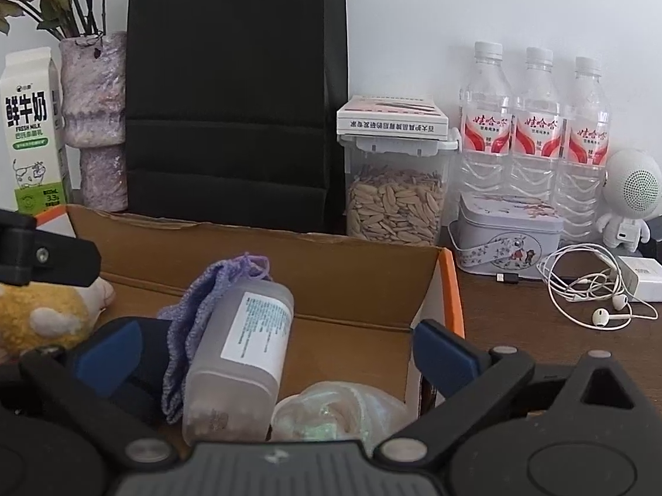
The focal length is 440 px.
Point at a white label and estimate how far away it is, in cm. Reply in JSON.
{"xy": [259, 332], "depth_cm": 20.1}
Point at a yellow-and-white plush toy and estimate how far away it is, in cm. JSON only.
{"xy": [15, 319], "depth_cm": 22.4}
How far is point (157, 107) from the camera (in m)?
0.484
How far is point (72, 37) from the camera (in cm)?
47.2
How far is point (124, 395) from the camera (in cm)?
20.1
